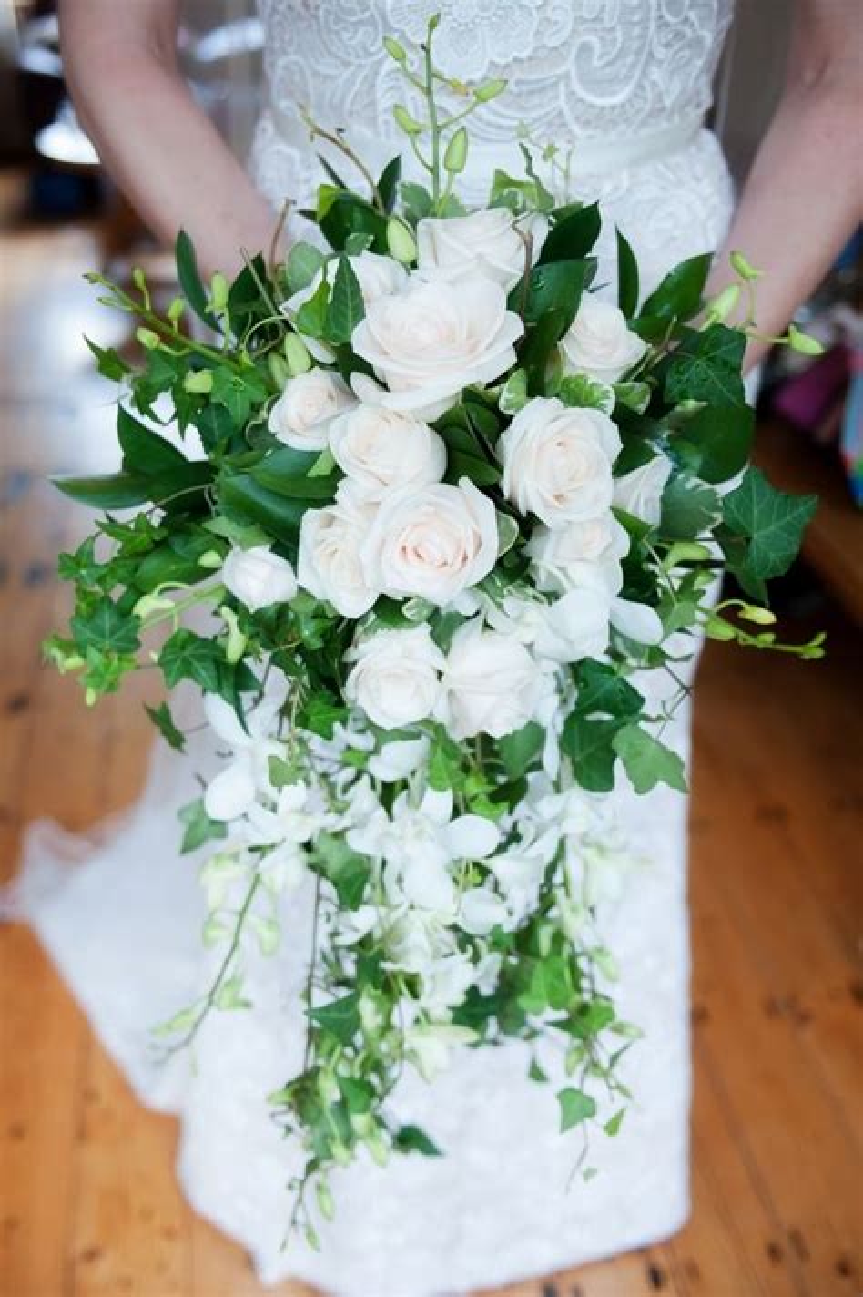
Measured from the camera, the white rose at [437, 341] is 900 mm away.
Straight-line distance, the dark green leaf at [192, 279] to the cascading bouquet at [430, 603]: 242 mm.
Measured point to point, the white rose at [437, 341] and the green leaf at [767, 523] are 195 mm apart.
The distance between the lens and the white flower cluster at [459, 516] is 895 mm.
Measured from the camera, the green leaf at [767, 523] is 974 mm away.
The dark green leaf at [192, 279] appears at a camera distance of 1047 mm.
